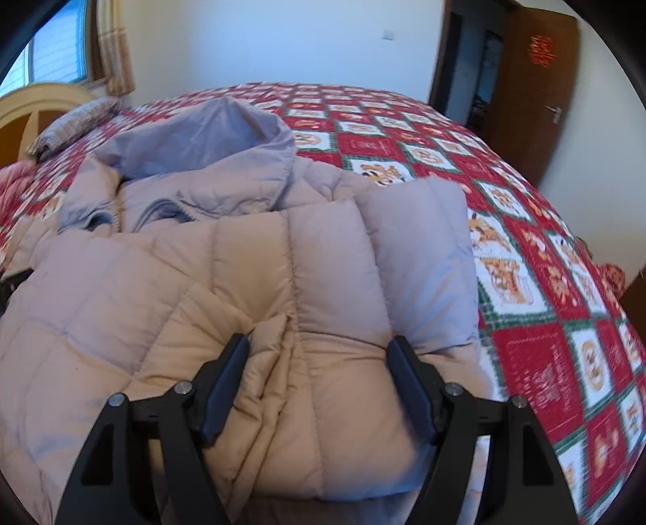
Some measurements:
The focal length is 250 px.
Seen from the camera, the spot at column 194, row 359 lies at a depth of nine centimetres.
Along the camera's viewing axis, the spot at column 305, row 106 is fifty centimetres out.
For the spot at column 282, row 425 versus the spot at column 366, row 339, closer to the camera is the spot at column 282, row 425.
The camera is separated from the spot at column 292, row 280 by thirteen centimetres.
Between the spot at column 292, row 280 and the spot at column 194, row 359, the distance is six centimetres.
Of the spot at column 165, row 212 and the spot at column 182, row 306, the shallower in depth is the spot at column 182, row 306.
